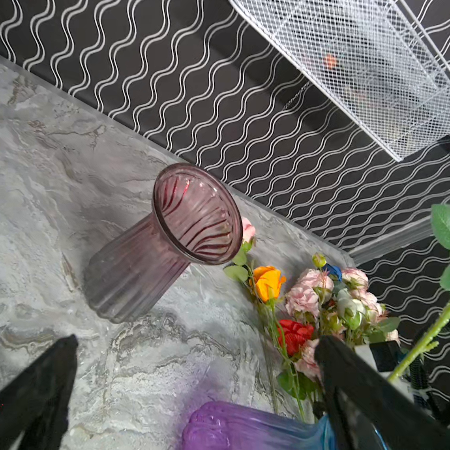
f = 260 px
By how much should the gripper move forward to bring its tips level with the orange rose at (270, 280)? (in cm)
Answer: Close to 33.6 cm.
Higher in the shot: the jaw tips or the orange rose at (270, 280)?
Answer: The orange rose at (270, 280) is higher in the shot.
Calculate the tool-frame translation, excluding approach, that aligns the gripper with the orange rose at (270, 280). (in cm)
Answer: It's 13.6 cm right and 26.5 cm down in the gripper's frame.
